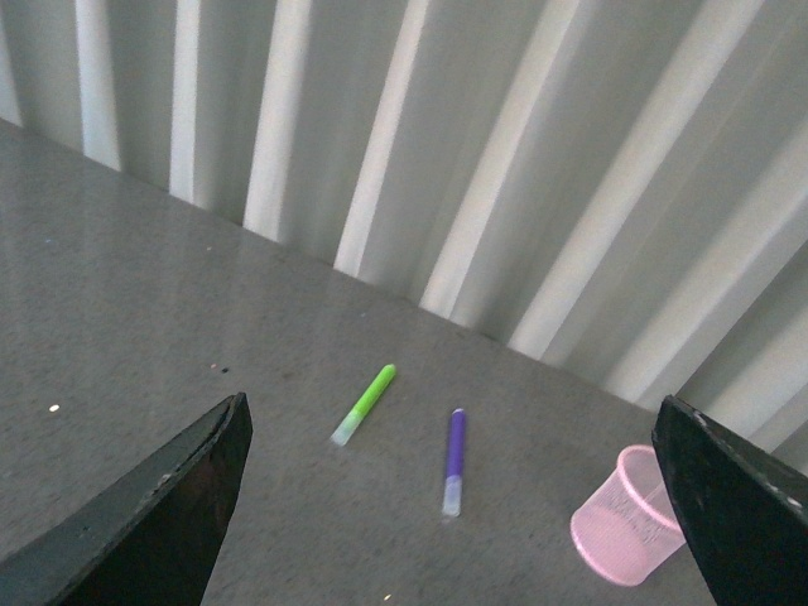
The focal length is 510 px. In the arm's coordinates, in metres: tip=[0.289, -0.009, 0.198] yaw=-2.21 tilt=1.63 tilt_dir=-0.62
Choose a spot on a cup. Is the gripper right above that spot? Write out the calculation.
Cup: at (625, 518)
Where the gripper would land: below the picture
Gap right in the picture: about 0.265 m
Gap up in the picture: about 0.220 m
Picture right, in the arm's axes = (cos(yaw), sin(yaw)) = (cos(-2.21), sin(-2.21)) = (-0.597, -0.803)
Picture up, in the arm's axes = (-sin(yaw), cos(yaw)) = (0.803, -0.597)
Move = gap right * picture right + gap up * picture up = 0.265 * (-0.597, -0.803) + 0.220 * (0.803, -0.597) = (0.018, -0.344) m
Target = tip + move = (0.289, -0.009) + (0.018, -0.344) = (0.307, -0.353) m
Distance to move = sqrt(0.018^2 + (-0.344)^2) = 0.344 m
Lined up (within 0.02 m)? 0.344 >= 0.02, so no
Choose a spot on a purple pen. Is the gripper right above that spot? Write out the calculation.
Purple pen: at (453, 461)
Where the gripper would land: below the picture
Gap right in the picture: about 0.138 m
Gap up in the picture: about 0.303 m
Picture right, in the arm's axes = (cos(yaw), sin(yaw)) = (cos(-2.21), sin(-2.21)) = (-0.597, -0.803)
Picture up, in the arm's axes = (-sin(yaw), cos(yaw)) = (0.803, -0.597)
Move = gap right * picture right + gap up * picture up = 0.138 * (-0.597, -0.803) + 0.303 * (0.803, -0.597) = (0.161, -0.292) m
Target = tip + move = (0.289, -0.009) + (0.161, -0.292) = (0.450, -0.301) m
Distance to move = sqrt(0.161^2 + (-0.292)^2) = 0.333 m
Lined up (within 0.02 m)? 0.333 >= 0.02, so no
